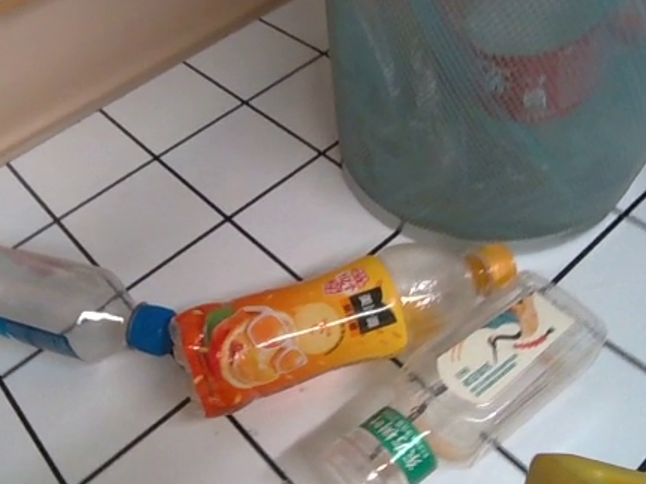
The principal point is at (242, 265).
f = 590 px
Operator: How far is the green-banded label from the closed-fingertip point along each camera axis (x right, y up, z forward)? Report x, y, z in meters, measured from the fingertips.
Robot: (0.079, -0.054, 0.196)
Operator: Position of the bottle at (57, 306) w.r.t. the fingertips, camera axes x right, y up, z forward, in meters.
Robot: (-0.118, 0.009, 0.279)
